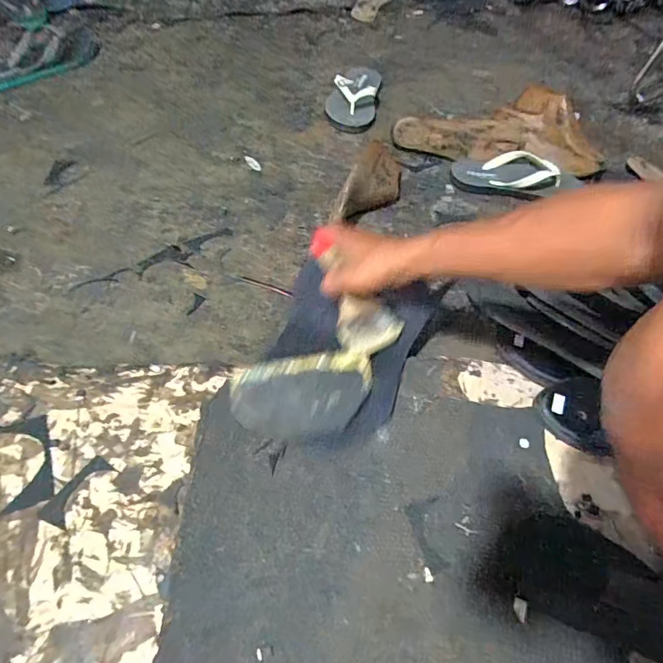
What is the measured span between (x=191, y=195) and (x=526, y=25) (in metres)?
1.147

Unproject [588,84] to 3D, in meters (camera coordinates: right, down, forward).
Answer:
(0.647, -0.620, 1.191)

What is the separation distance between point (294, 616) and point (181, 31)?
1337mm

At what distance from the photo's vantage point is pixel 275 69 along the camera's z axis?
111.0 cm

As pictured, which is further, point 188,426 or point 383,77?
point 383,77

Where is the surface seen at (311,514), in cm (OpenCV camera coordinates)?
(-2.1, 19.5, 50.6)

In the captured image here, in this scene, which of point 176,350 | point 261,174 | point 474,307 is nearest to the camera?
point 176,350

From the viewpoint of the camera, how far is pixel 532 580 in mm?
491

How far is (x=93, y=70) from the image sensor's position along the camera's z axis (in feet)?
3.450

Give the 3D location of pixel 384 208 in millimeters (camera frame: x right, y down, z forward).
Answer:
(90, -211, 811)

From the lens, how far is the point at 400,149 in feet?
3.033

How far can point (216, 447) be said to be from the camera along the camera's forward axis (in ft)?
1.760

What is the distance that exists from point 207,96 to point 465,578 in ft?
3.273

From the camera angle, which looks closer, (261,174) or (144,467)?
(144,467)

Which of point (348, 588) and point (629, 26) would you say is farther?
point (629, 26)

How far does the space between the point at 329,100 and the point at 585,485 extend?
869 millimetres

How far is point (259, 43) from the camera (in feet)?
3.890

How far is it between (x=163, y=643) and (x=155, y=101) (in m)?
0.969

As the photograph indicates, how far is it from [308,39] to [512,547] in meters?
1.245

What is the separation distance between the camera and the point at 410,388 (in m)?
0.581

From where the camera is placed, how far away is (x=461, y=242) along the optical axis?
1.504 feet

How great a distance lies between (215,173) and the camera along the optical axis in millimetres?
859

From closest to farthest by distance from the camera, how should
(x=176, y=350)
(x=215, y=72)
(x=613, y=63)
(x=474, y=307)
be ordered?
1. (x=176, y=350)
2. (x=474, y=307)
3. (x=215, y=72)
4. (x=613, y=63)
